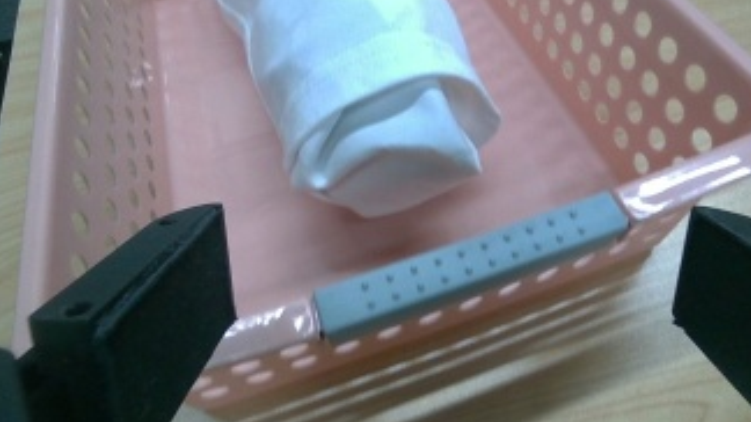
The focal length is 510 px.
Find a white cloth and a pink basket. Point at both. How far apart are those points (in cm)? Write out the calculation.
White cloth: at (383, 114), depth ≈ 17.2 cm
Pink basket: at (650, 117), depth ≈ 19.6 cm
Gap across the image ≈ 10.3 cm
Depth gap = 19.6 − 17.2 = 2.4 cm
Total distance = √(gap across the image² + depth gap²) = √(10.3² + 2.4²) = 10.6 cm
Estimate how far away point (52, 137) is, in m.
0.15
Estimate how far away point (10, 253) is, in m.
0.23
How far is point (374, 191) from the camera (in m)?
0.19
